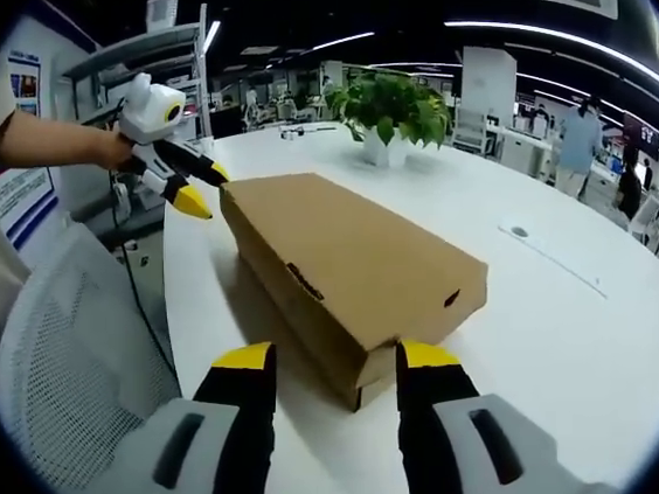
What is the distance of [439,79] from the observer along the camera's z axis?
453.6cm

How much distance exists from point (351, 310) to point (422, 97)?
2.205 feet

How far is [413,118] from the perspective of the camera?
0.574 meters

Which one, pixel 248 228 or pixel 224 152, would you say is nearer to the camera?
pixel 248 228

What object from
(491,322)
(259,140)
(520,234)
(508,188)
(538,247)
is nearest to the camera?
(491,322)

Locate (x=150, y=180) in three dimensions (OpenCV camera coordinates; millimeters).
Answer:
(-193, -69, 206)

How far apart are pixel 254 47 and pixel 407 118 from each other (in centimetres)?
623.0

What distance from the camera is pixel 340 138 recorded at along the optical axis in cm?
111.8

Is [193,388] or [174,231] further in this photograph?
[174,231]

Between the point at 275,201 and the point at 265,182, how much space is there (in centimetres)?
6.4

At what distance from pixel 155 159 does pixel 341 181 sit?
46.4cm

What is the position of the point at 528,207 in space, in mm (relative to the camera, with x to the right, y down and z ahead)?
(531, -100, 493)

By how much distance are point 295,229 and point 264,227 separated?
25mm

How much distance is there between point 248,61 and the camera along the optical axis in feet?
15.647

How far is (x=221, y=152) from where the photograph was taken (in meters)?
1.020

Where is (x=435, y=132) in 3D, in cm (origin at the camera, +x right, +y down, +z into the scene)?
(29.2, -31.5, 58.4)

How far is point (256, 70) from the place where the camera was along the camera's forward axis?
16.435ft

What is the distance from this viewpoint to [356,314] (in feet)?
0.399

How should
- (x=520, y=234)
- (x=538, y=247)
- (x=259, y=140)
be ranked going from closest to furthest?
1. (x=538, y=247)
2. (x=520, y=234)
3. (x=259, y=140)

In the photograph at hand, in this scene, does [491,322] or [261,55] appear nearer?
[491,322]

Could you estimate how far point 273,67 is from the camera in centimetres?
509.2

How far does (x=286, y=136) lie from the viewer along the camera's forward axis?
114.1 cm

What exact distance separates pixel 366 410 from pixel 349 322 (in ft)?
0.404
